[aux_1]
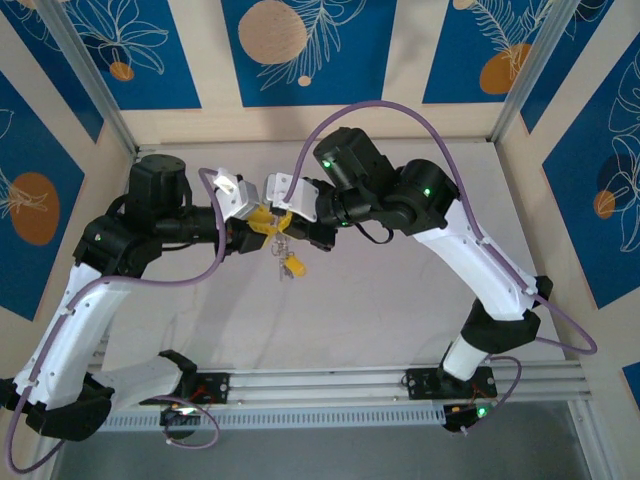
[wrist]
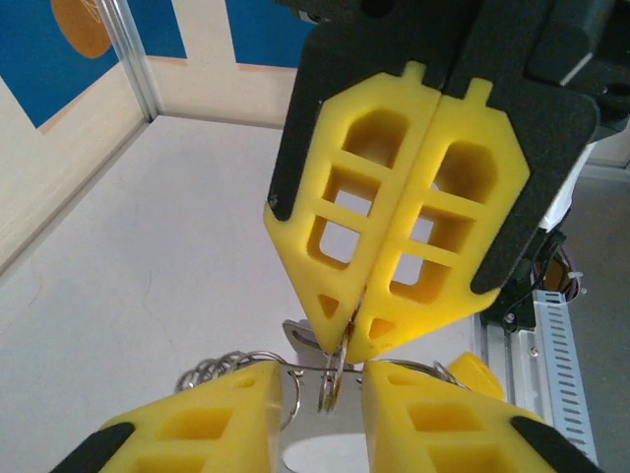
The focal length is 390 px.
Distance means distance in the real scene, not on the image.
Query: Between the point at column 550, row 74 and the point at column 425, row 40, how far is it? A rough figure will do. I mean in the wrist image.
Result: About 21 mm.
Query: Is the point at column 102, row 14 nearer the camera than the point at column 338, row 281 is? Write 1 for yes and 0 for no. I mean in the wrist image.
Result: 0
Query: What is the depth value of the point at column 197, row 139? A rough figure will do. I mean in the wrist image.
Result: About 835 mm.
